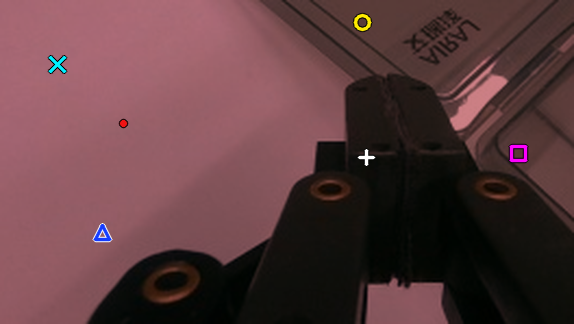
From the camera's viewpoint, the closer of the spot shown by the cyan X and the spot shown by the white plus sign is the spot shown by the white plus sign.
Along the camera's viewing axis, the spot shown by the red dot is 17.1 centimetres out.
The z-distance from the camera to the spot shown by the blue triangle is 15.9 centimetres.
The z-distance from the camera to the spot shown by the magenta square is 16.2 centimetres.
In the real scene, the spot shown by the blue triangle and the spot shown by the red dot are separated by 3.8 centimetres, point to point.
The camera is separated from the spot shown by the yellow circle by 18.0 centimetres.
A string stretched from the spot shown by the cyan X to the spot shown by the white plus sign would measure 14.0 centimetres.
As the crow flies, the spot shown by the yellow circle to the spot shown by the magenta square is 7.7 centimetres.
